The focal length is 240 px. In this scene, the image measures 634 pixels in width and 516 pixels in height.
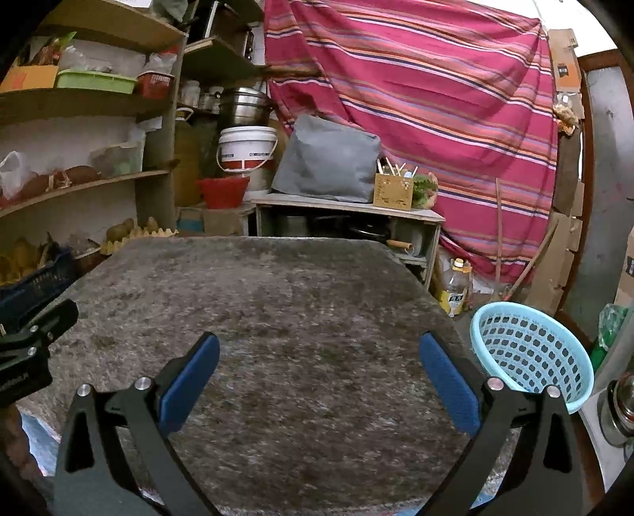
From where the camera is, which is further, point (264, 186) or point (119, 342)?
point (264, 186)

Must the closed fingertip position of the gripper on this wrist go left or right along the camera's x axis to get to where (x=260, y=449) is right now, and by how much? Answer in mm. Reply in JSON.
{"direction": "left", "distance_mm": 45}

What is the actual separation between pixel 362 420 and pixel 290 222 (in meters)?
0.96

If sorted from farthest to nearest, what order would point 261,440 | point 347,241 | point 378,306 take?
point 347,241 > point 378,306 > point 261,440

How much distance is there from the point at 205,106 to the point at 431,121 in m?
1.24

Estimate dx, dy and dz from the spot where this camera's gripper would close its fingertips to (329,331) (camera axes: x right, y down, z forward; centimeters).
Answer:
(1.3, 5.1, 16.6)

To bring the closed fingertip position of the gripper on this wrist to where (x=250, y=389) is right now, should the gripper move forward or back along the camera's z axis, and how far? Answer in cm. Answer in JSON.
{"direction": "forward", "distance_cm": 7.3}

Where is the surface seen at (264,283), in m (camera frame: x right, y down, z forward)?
(-0.092, 0.039, 0.408)

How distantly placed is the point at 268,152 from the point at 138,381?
120.6cm

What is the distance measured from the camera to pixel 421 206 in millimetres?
993

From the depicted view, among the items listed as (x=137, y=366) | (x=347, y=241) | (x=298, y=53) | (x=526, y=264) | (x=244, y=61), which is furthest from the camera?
(x=526, y=264)

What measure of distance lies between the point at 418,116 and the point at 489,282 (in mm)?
1078

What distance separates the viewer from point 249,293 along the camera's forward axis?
0.37m

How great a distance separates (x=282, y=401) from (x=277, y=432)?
0.03 m

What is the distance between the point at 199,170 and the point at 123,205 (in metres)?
0.42

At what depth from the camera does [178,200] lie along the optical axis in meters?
0.91

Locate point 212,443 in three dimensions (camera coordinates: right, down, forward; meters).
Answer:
(-0.083, 0.144, 0.140)

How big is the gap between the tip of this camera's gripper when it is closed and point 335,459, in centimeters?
11.3

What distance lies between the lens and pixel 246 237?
59.9 centimetres

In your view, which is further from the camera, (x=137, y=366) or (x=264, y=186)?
(x=264, y=186)

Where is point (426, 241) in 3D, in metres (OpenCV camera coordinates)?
(0.441, -0.078, 0.926)

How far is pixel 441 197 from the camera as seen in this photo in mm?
1186

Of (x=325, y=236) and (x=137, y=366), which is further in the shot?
(x=325, y=236)

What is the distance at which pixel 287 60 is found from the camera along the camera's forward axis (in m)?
1.04

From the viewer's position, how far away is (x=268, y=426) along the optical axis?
16.5 cm

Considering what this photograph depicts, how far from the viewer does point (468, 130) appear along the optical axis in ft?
3.32

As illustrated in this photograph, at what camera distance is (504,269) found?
1226 mm
